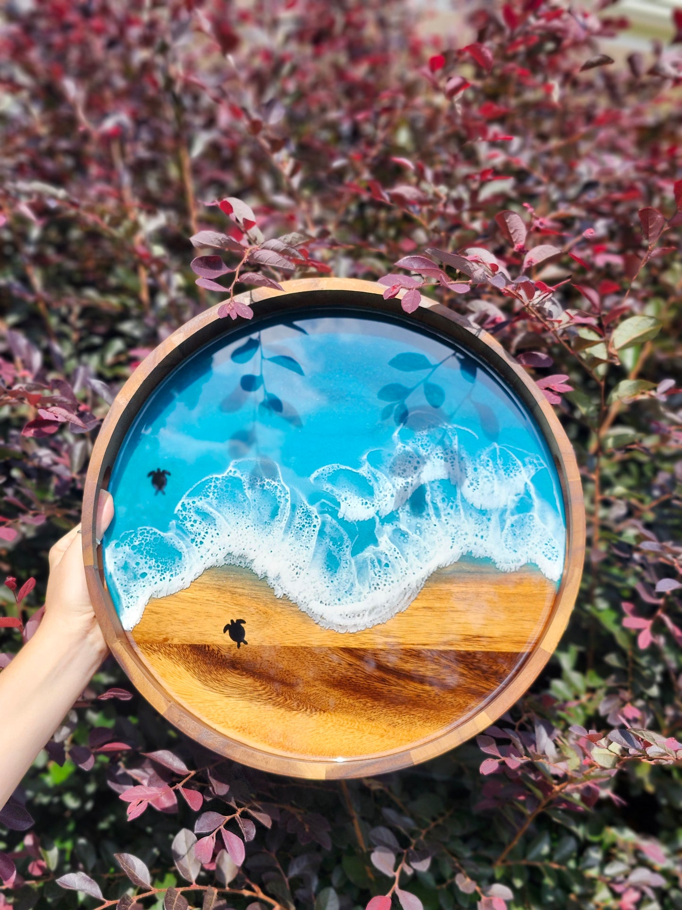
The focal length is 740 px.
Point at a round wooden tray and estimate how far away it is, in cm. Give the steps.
Position in the image: (294, 657)
Edge pixels: (173, 333), (435, 752)
Span in pixels = sqrt((435 - 173)^2 + (752 - 333)^2) = 494 px
True span: about 35.5 cm
Distance = focal length * true span / span in pixels = 740 * 35.5 / 494 = 53.2 cm
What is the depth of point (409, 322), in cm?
56.2
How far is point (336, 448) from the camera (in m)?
0.54
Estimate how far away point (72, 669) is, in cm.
54.7
